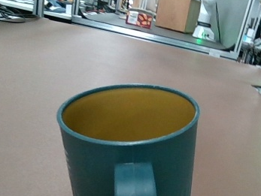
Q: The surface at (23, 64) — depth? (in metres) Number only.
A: 0.625
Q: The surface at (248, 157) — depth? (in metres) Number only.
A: 0.373
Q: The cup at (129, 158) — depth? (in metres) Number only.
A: 0.129
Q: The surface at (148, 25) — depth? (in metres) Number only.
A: 2.425
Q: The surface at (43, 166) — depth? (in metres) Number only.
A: 0.275
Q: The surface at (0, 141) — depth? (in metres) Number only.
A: 0.308
